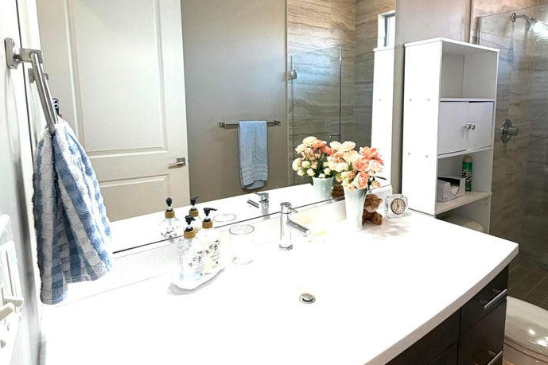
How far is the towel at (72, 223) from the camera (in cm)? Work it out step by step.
Endpoints: (46, 127), (61, 303)
True size ≈ 34.2 cm
Apparent size = √((61 − 46)² + (303 − 127)²) = 177 px
Focal length ≈ 330 px
Distance = focal length × true size / apparent size = 330 × 34.2 / 177 = 63.8 cm
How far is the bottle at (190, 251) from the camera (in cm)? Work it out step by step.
Endpoints: (191, 217), (187, 288)
True size ≈ 20.9 cm
Apparent size = √((191 − 187)² + (288 − 217)²) = 71 px
Distance = focal length × true size / apparent size = 330 × 20.9 / 71 = 97.1 cm
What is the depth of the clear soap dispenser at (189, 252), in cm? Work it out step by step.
Endpoints: (190, 215), (183, 289)
True size ≈ 21.8 cm
Apparent size = √((190 − 183)² + (289 − 215)²) = 74 px
Distance = focal length × true size / apparent size = 330 × 21.8 / 74 = 97.2 cm
